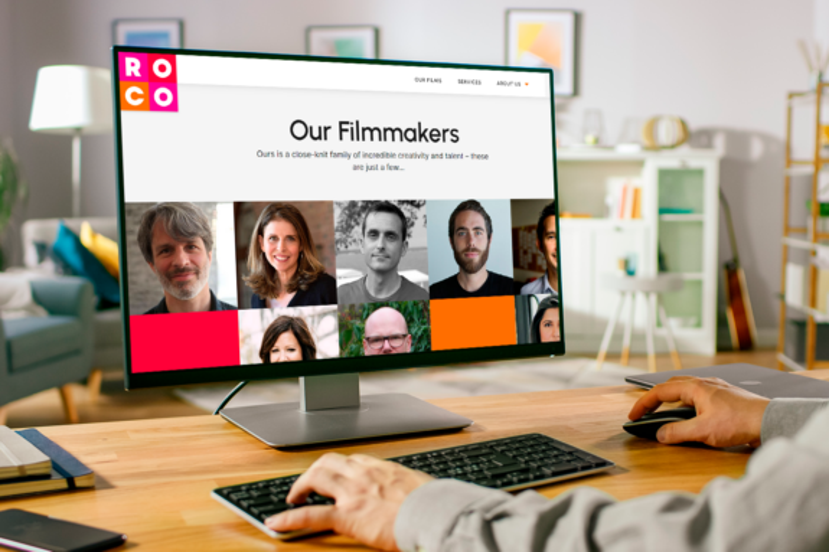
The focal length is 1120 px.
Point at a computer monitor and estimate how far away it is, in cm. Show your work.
Pixel: (333, 228)
Endpoints: (121, 219), (554, 237)
Size in the image = sqrt((554 - 121)^2 + (237 - 219)^2) = 433 px
Physical size: about 50.8 cm
Depth = focal length * physical size / size in the image = 1120 * 50.8 / 433 = 131.4 cm
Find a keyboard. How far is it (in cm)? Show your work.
Pixel: (439, 463)
Endpoints: (214, 497), (609, 460)
Size in the image = sqrt((609 - 214)^2 + (497 - 460)^2) = 397 px
Physical size: about 40.9 cm
Depth = focal length * physical size / size in the image = 1120 * 40.9 / 397 = 115.4 cm
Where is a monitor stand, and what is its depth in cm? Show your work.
Pixel: (339, 414)
Endpoints: (224, 417), (469, 420)
Size in the image = sqrt((469 - 224)^2 + (420 - 417)^2) = 245 px
Physical size: about 29.8 cm
Depth = focal length * physical size / size in the image = 1120 * 29.8 / 245 = 136.2 cm
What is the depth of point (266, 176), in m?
1.282
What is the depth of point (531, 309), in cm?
139.7
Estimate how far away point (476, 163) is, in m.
1.380
